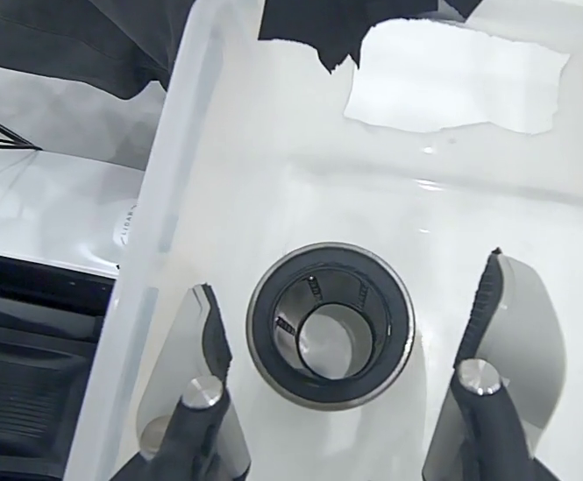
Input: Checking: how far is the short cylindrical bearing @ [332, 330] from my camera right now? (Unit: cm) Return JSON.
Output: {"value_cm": 19.2}
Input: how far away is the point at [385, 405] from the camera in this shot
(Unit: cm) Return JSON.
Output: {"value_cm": 17.9}
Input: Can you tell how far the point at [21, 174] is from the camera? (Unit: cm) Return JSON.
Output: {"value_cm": 52.1}
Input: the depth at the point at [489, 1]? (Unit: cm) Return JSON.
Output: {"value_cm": 11.7}
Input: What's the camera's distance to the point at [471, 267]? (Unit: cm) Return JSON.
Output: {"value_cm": 19.2}
